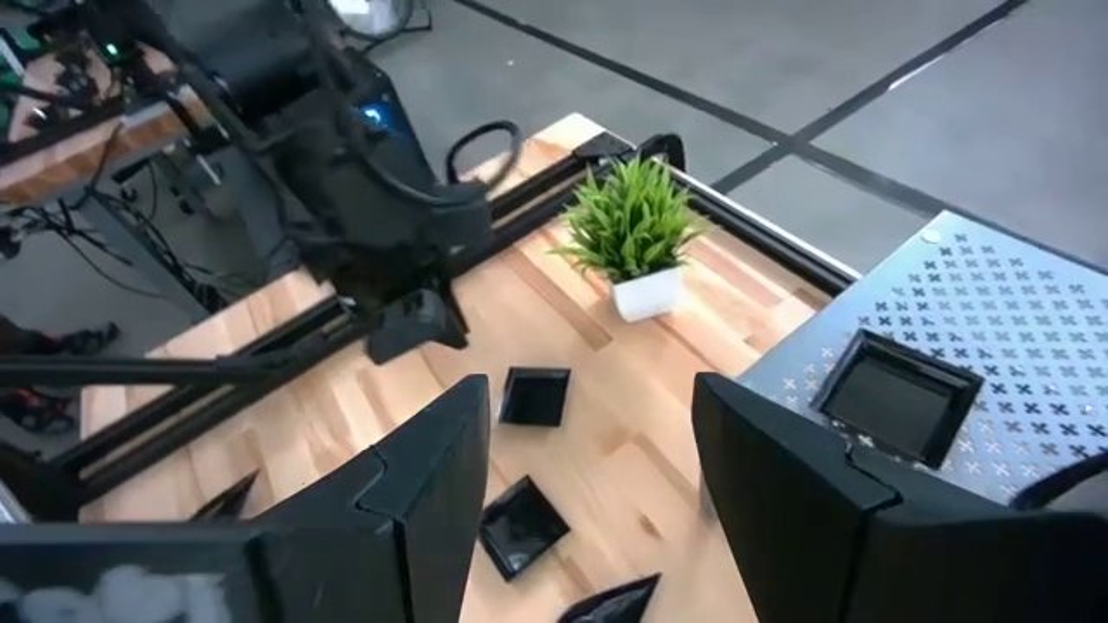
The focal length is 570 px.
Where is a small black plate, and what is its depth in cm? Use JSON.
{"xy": [525, 526], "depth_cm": 45.0}
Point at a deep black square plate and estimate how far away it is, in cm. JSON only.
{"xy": [897, 395], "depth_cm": 29.4}
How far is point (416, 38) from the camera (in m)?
3.542
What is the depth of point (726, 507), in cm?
9.3
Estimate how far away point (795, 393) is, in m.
0.315
